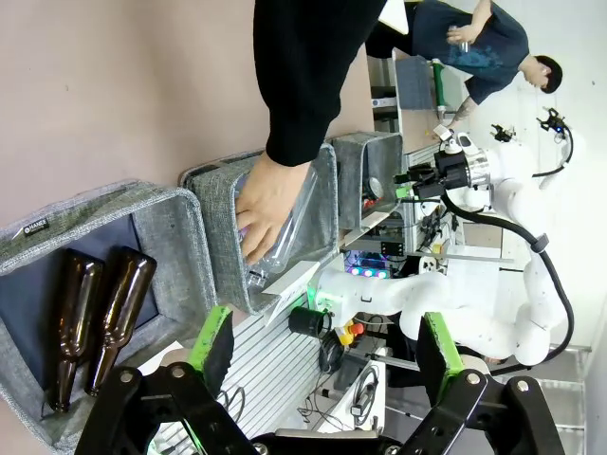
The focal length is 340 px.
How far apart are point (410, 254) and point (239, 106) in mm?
1715

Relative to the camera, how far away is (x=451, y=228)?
2677 millimetres

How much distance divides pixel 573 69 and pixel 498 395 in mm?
3684

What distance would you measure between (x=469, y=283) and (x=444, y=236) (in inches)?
25.02

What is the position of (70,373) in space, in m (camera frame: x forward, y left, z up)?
(0.322, 0.280, -0.169)

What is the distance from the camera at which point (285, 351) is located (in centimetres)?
97.7

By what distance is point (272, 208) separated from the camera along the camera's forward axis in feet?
1.48

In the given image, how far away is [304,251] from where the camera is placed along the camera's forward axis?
70.7 cm

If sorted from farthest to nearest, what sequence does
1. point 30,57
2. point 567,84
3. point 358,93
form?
point 567,84, point 358,93, point 30,57

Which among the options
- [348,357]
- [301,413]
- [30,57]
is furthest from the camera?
[348,357]

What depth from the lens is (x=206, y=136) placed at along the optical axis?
0.51m

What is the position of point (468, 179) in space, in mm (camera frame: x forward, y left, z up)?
(710, -370, 119)

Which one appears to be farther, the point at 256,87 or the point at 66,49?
the point at 256,87

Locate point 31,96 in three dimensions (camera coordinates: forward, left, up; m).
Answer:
(0.279, 0.308, 0.155)

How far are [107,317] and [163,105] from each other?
0.29m

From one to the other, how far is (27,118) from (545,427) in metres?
0.48

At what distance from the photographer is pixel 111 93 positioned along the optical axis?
0.37 m

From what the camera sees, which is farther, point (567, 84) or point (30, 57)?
point (567, 84)

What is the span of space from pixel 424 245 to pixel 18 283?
222.7cm

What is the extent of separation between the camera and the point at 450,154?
710 mm

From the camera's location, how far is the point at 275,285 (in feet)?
1.94

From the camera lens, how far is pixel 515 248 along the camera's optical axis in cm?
295.0
